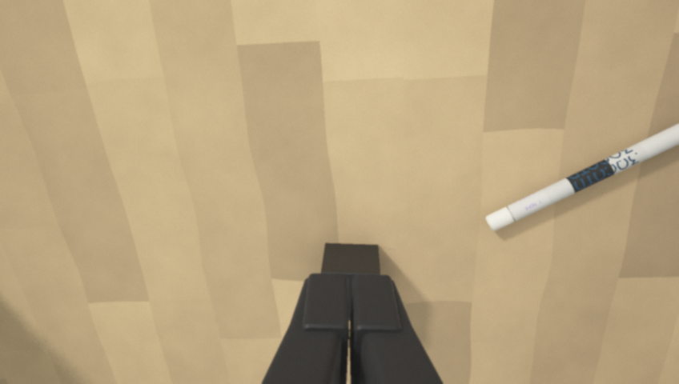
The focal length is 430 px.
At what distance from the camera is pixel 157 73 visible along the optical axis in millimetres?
223

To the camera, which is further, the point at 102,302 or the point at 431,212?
the point at 102,302

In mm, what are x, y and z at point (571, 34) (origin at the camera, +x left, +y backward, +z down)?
(-111, -207, -76)

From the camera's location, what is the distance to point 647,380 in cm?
29.0

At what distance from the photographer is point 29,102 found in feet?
0.761

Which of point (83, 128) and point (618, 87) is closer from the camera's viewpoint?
point (618, 87)

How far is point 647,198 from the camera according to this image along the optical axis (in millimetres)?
238

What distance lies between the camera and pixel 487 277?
10.35 inches

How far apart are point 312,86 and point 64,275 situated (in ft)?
0.664

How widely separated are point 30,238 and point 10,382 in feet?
0.435

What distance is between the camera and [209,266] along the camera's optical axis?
0.269 metres

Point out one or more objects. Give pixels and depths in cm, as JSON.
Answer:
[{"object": "pen", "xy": [585, 178], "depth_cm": 22.6}]

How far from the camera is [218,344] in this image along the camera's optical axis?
0.294 m

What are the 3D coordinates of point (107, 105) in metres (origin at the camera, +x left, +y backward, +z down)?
(0.124, -0.231, -0.046)

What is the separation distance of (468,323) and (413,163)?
11.6 cm

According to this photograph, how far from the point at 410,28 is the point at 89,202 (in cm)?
20.6

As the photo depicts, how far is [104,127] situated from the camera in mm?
236
